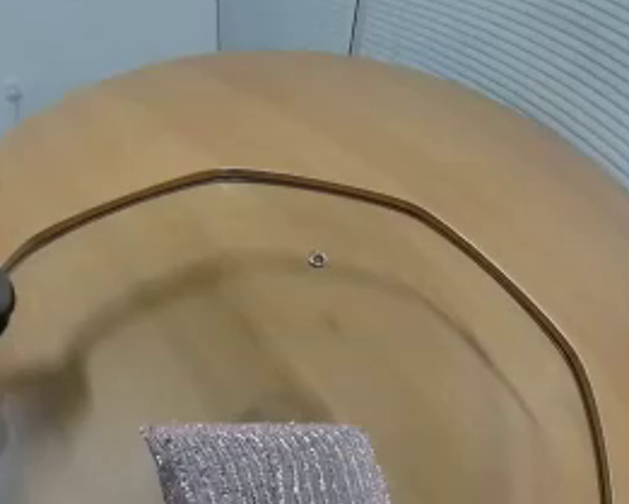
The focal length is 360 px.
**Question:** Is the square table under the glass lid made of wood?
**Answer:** The table looks like wood, but its edge is rounded rather than square.

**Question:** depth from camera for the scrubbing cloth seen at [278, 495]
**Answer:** 92 millimeters

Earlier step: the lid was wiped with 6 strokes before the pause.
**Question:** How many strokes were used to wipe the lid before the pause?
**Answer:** The lid was wiped with 6 strokes before the pause.

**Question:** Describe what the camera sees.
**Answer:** A clear glass lid with a metal rim rests over a round wooden table, with a glittery scrubber in the foreground and pale walls and slatted blinds behind.

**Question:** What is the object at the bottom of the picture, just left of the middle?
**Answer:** It is a silvery, sparkly scrubbing pad with a ridged texture.

